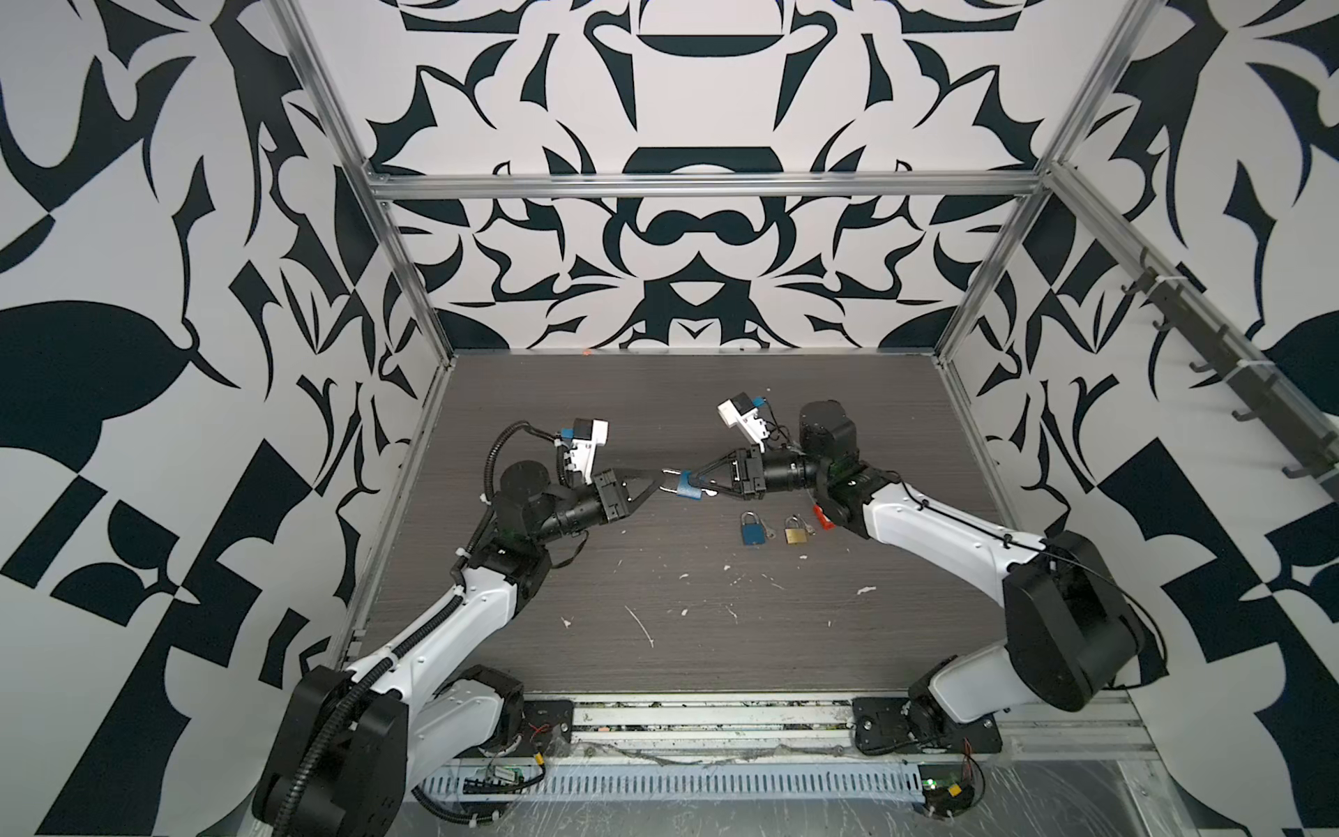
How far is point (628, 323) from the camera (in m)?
1.235
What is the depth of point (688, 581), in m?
0.900
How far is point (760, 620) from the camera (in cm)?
85.9
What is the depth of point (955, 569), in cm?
53.8
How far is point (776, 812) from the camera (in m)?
0.697
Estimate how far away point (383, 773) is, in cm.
41.6
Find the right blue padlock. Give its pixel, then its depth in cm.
(752, 535), 95.7 cm
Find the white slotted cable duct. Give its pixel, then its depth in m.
(864, 778), 0.724 m
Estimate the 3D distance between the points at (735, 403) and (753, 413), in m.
0.029
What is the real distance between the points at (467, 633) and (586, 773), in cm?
35.1
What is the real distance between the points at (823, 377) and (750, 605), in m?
0.582
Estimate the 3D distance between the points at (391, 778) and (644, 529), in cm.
57.1
